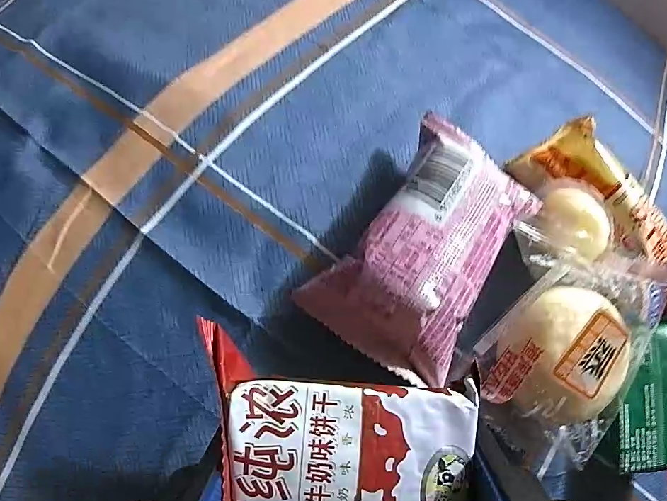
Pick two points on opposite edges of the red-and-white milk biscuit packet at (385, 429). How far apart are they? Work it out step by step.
Real size ~ 6.3 cm
Opposite edges: (222, 440), (477, 423)
Size in the image = sqrt((477 - 222)**2 + (440 - 423)**2) = 256 px
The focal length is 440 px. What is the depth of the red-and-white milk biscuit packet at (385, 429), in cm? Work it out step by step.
Distance from the camera = focal length * real size / size in the image = 440 * 6.3 / 256 = 10.8 cm
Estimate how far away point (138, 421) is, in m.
0.163
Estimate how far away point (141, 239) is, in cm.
17.4
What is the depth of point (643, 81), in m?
0.251
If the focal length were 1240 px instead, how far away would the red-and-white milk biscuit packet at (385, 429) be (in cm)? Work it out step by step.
Distance from the camera = focal length * real size / size in the image = 1240 * 6.3 / 256 = 30.5 cm
